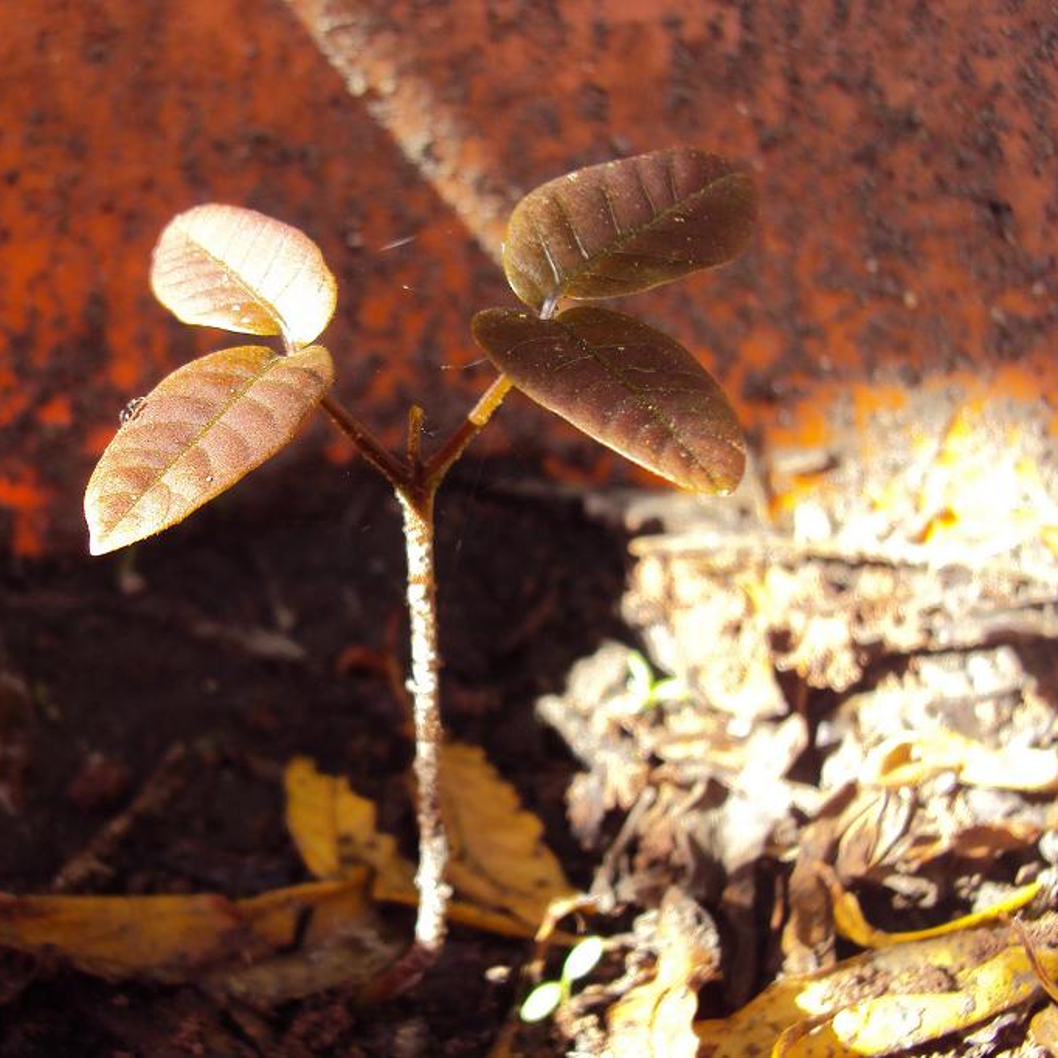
Between the plant stem at (x=422, y=660) and the reddish leaf at (x=621, y=391), which is at greater depth?
(a) the plant stem (b) the reddish leaf
=> (a)
Quick check: width of the plant stem at (x=422, y=660)?
=> 0.3 cm
What depth does the camera see the brown leaf at (x=89, y=919) at?
(a) 13.7 cm (b) 28.6 cm
=> (b)
larger object among the reddish leaf at (x=621, y=391) and the plant stem at (x=422, y=660)?
(a) the plant stem (b) the reddish leaf
=> (a)
